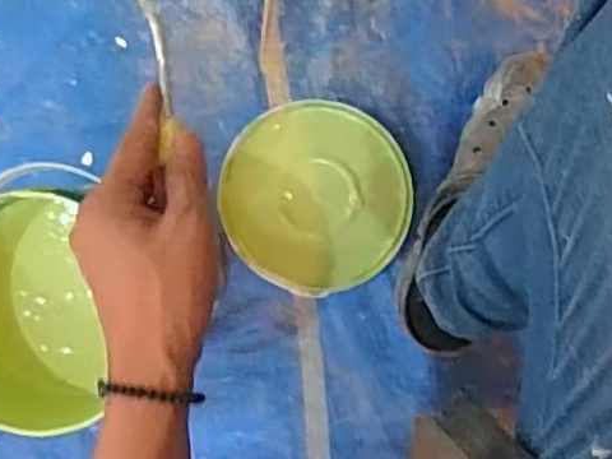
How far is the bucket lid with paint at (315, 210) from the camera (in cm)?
74.3
